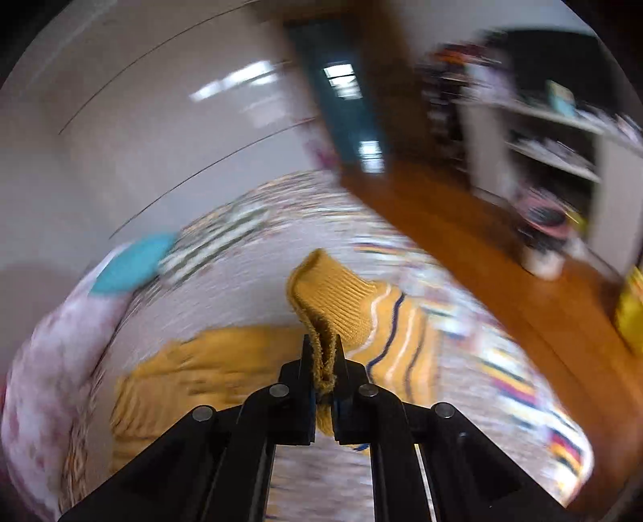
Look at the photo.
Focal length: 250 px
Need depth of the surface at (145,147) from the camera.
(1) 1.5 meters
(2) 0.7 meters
(1) 1.5 meters
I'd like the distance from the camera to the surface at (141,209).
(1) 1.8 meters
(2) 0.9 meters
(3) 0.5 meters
(1) 1.8 meters
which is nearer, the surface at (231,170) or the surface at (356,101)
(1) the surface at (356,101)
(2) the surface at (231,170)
(2) the surface at (231,170)
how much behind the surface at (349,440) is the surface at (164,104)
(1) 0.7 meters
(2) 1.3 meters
(2) 1.3 meters
